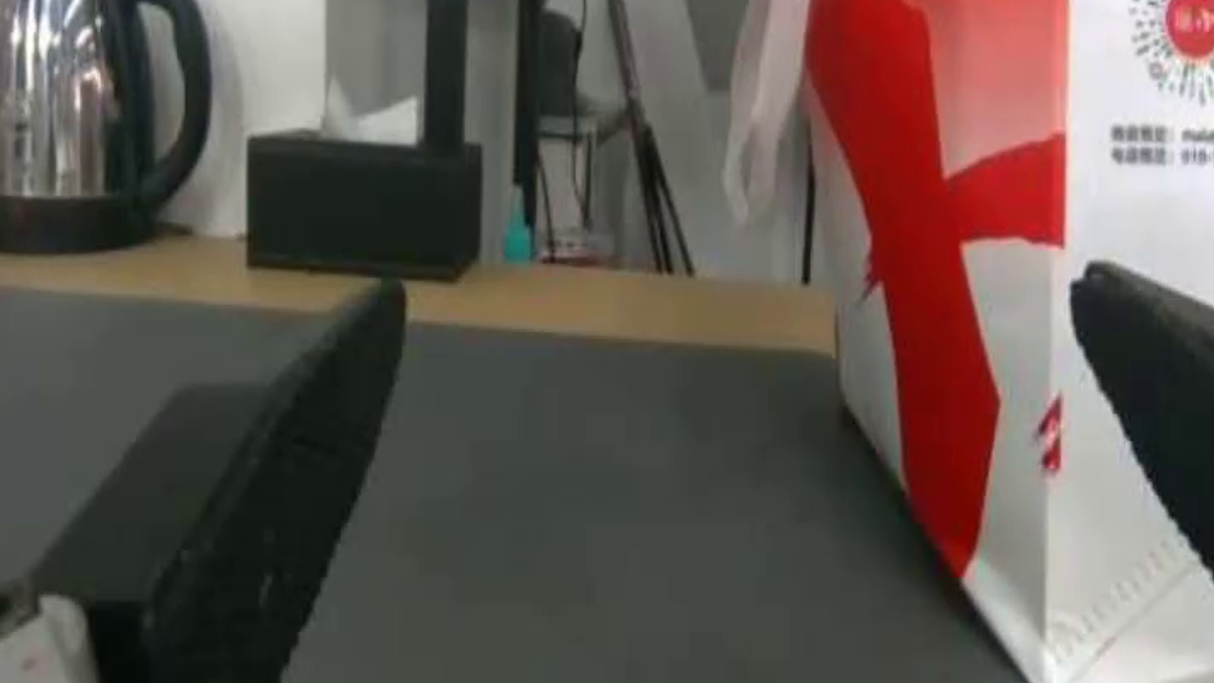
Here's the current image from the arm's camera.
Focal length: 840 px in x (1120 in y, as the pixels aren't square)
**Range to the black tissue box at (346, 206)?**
79.0 cm

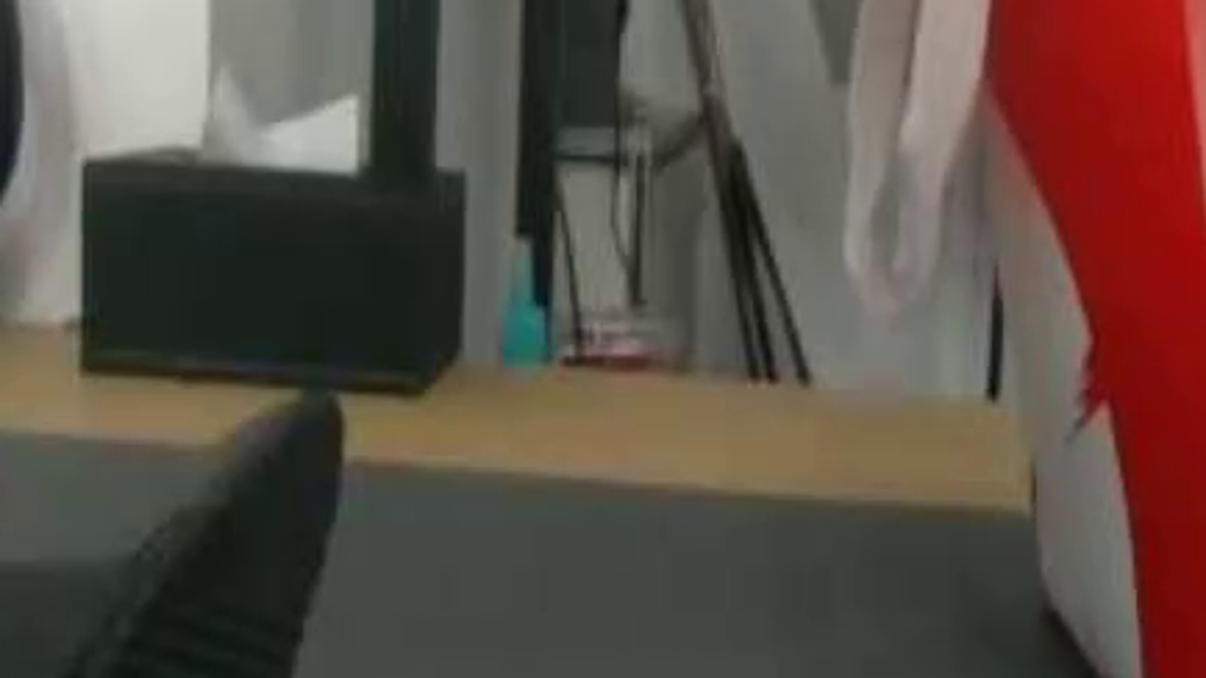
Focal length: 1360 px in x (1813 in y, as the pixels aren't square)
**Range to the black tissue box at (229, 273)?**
79.1 cm

